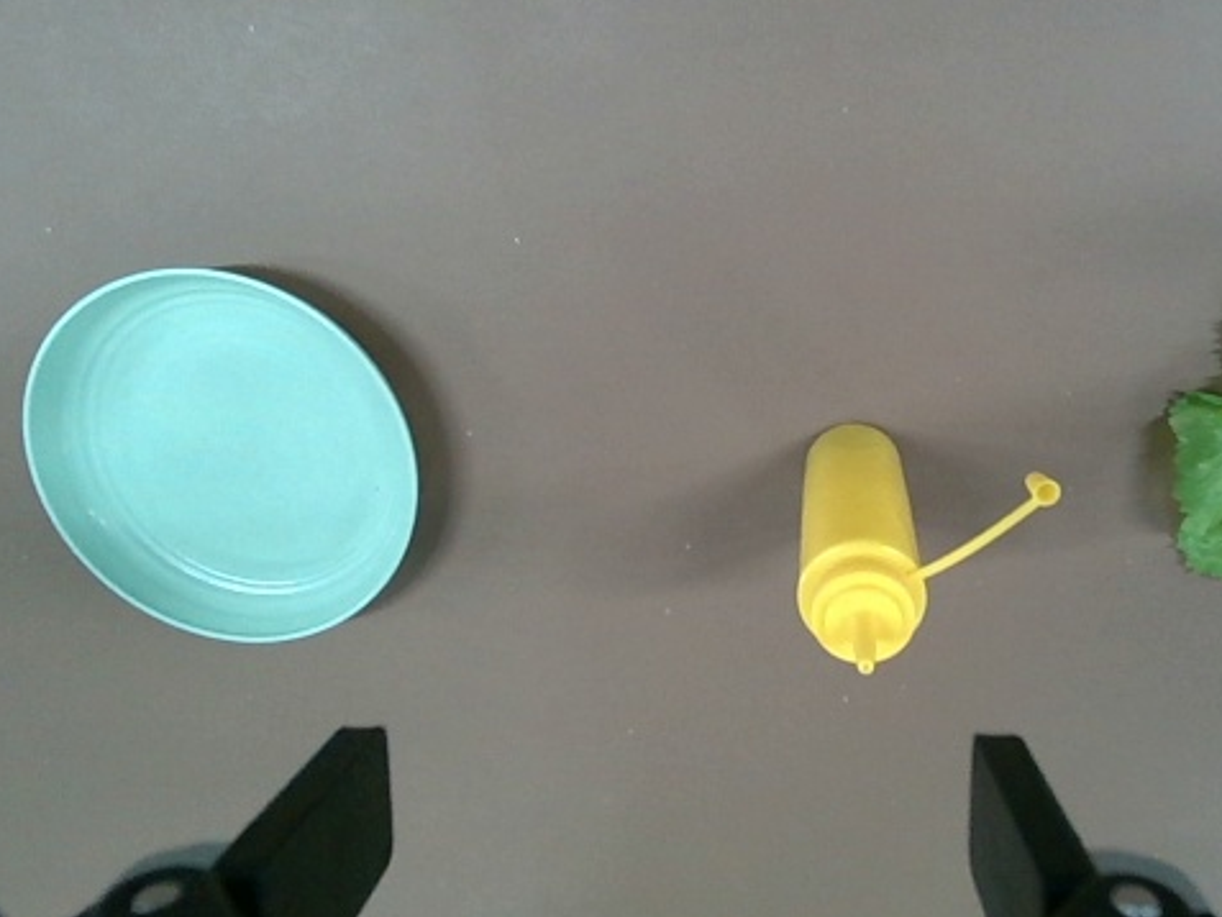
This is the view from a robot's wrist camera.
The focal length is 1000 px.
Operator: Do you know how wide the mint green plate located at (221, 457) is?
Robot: 0.197 metres, roughly.
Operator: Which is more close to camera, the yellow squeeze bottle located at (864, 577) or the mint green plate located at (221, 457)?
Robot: The yellow squeeze bottle is nearer.
